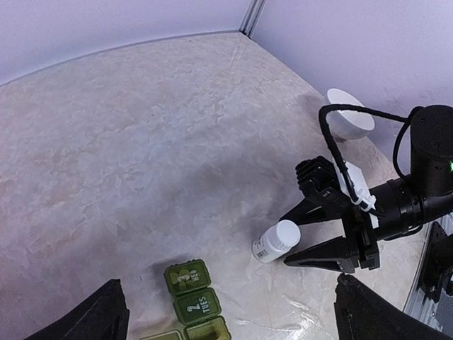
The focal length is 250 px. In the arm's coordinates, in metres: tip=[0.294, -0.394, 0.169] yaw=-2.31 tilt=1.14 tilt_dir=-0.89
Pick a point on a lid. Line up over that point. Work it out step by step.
Lid: pixel (195, 307)
Going straight down, the gripper lands at: (184, 317)
Error right in the picture ≈ 0.010 m
Error up in the picture ≈ 0.009 m
Picture right, in the arm's axes = (cos(yaw), sin(yaw)) = (cos(-2.31), sin(-2.31)) = (-0.674, -0.739)
Picture up, in the arm's axes = (-sin(yaw), cos(yaw)) = (0.739, -0.674)
Move = error right * picture right + error up * picture up = 0.010 * (-0.674, -0.739) + 0.009 * (0.739, -0.674) = (0.000, -0.013) m
New position = tip + move = (0.294, -0.394) + (0.000, -0.013) = (0.294, -0.407) m
Distance to move = sqrt(0.000^2 + (-0.013)^2) = 0.013 m
Lined up to begin with (within 0.02 m)? 0.013 < 0.02, so yes
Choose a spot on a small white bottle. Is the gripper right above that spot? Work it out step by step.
Small white bottle: pixel (277, 241)
Going straight down, the gripper lands at: (184, 317)
Error right in the picture ≈ 0.085 m
Error up in the picture ≈ 0.073 m
Picture right, in the arm's axes = (cos(yaw), sin(yaw)) = (cos(-2.31), sin(-2.31)) = (-0.674, -0.739)
Picture up, in the arm's axes = (-sin(yaw), cos(yaw)) = (0.739, -0.674)
Move = error right * picture right + error up * picture up = 0.085 * (-0.674, -0.739) + 0.073 * (0.739, -0.674) = (-0.003, -0.112) m
New position = tip + move = (0.294, -0.394) + (-0.003, -0.112) = (0.291, -0.506) m
Distance to move = sqrt((-0.003)^2 + (-0.112)^2) = 0.112 m
Lined up (within 0.02 m)? 0.112 >= 0.02, so no
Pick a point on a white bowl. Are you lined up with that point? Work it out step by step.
White bowl: pixel (348, 125)
Going straight down, the gripper lands at: (184, 317)
Error right in the picture ≈ 0.261 m
Error up in the picture ≈ 0.297 m
Picture right, in the arm's axes = (cos(yaw), sin(yaw)) = (cos(-2.31), sin(-2.31)) = (-0.674, -0.739)
Picture up, in the arm's axes = (-sin(yaw), cos(yaw)) = (0.739, -0.674)
Move = error right * picture right + error up * picture up = 0.261 * (-0.674, -0.739) + 0.297 * (0.739, -0.674) = (0.044, -0.393) m
New position = tip + move = (0.294, -0.394) + (0.044, -0.393) = (0.338, -0.787) m
Distance to move = sqrt(0.044^2 + (-0.393)^2) = 0.395 m
Lined up (within 0.02 m)? 0.395 >= 0.02, so no
